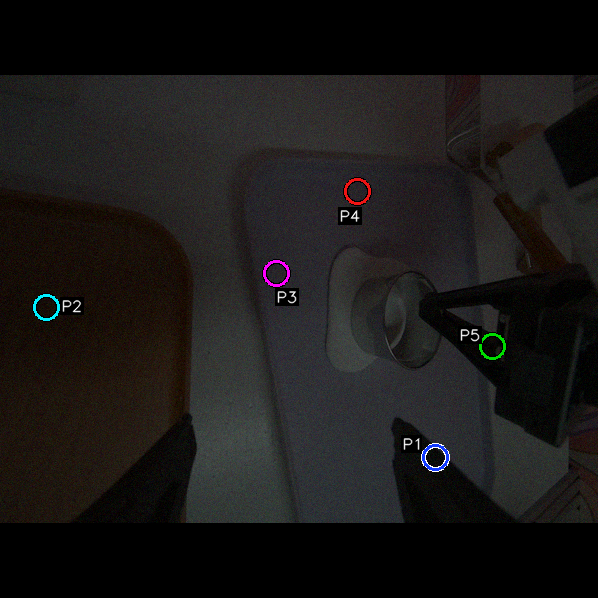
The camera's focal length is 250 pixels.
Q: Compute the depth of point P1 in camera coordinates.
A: 76 mm
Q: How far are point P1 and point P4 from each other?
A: 194 mm
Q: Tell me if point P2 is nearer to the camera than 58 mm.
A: No
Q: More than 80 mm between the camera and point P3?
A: Yes
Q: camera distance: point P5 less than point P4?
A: Yes
